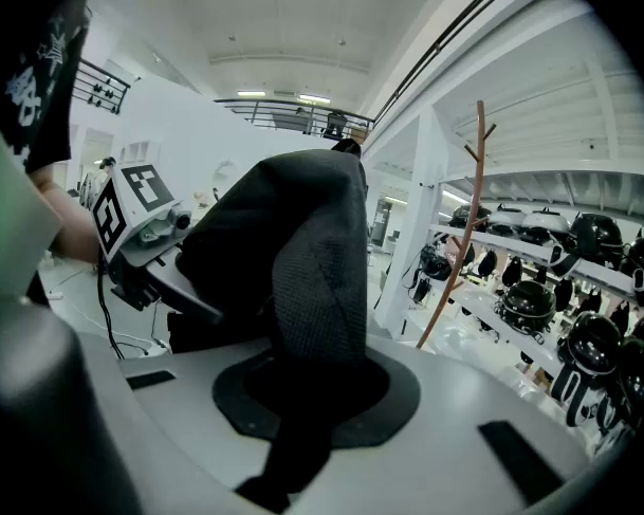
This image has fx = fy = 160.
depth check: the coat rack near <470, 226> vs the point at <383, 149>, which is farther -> The point at <383, 149>
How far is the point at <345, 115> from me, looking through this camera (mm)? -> 3423 mm
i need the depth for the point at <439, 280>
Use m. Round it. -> 1.12 m
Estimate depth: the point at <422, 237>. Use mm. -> 1325 mm
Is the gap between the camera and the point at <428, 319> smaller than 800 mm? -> No
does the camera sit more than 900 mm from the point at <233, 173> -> Yes
